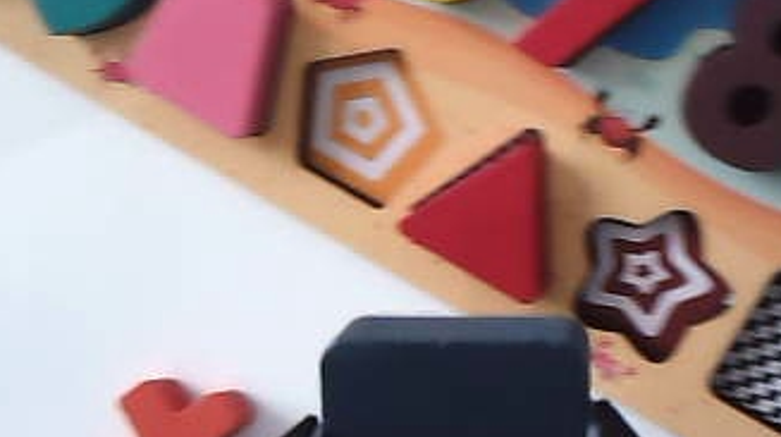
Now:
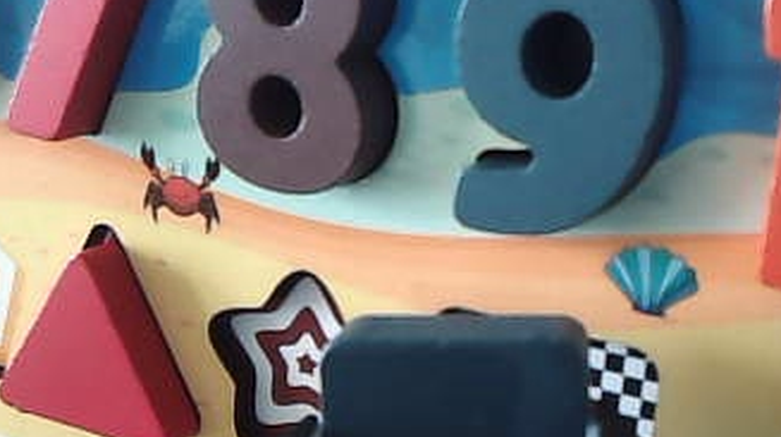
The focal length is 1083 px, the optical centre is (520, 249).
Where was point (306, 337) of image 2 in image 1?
[653, 253]
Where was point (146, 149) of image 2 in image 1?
[604, 91]
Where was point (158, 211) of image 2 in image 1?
[590, 136]
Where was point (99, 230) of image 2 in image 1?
[530, 132]
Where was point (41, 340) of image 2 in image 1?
[456, 195]
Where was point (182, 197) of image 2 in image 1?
[614, 132]
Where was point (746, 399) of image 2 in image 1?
out of view
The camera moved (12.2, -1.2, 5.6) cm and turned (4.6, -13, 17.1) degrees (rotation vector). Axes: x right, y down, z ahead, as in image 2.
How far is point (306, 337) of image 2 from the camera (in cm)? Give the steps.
Match in image 1: (653, 253)
Lens distortion: small
Without the rotation = (653, 253) rotated by (-4.6, 13, -17.1) degrees = (919, 262)
Disparity in x = 919 - 306 = 613 px
Pixels from centre = 919 - 520 = 399 px
Depth = (focal length · move right - pixels from centre · move ahead) / disparity = (1083 · 12.2 - 399 · 5.6) / 613 = (13212.6 - 2234.4) / 613 = 10978.2 / 613 = 17.9 cm
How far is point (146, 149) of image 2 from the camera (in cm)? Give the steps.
Match in image 1: (604, 91)
Lens distortion: small
Without the rotation = (604, 91) rotated by (-4.6, 13, -17.1) degrees = (815, 118)
Disparity in x = 815 - 146 = 669 px
Pixels from centre = 815 - 520 = 295 px
Depth = (focal length · move right - pixels from centre · move ahead) / disparity = (1083 · 12.2 - 295 · 5.6) / 669 = (13212.6 - 1652) / 669 = 11560.6 / 669 = 17.3 cm
